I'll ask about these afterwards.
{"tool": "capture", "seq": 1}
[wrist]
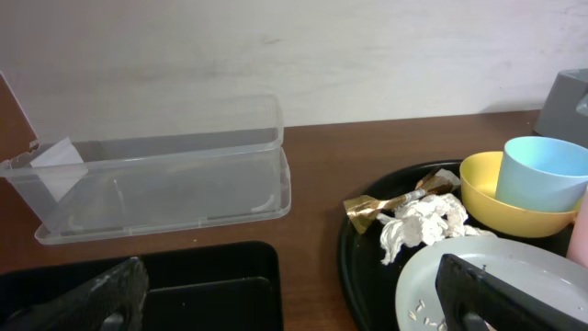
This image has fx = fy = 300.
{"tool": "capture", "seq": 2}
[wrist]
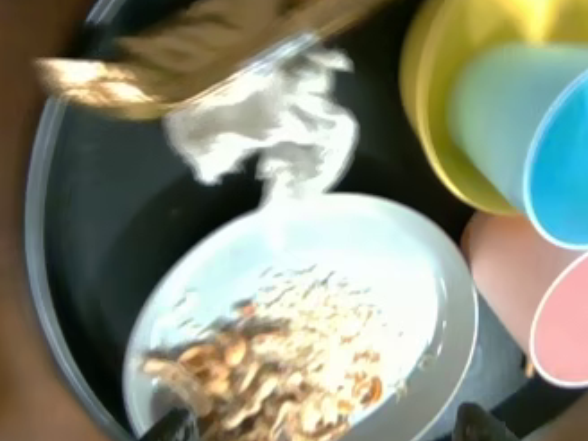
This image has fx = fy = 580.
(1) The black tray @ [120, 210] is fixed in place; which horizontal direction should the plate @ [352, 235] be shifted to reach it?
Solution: left
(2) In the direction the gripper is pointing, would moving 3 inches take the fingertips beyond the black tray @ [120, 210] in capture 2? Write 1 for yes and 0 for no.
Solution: 0
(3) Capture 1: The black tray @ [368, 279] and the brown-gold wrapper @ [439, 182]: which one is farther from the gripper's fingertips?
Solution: the brown-gold wrapper
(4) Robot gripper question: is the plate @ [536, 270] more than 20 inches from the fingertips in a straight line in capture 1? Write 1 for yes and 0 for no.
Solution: 0
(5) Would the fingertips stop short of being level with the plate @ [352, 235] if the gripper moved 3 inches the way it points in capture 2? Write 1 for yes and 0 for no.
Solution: 1
